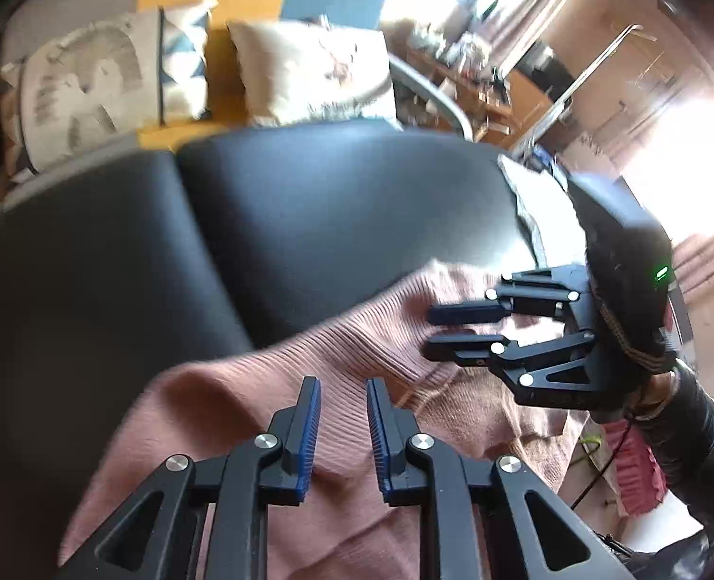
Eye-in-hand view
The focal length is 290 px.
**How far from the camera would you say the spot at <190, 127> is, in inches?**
Maybe 19.8 inches.

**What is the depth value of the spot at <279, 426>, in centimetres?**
Depth: 8.1 centimetres.

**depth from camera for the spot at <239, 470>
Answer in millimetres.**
Its depth is about 58 millimetres.

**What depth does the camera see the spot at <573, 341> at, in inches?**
The depth is 4.8 inches.

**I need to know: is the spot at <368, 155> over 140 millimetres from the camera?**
Yes.

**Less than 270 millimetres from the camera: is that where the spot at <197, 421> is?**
Yes.

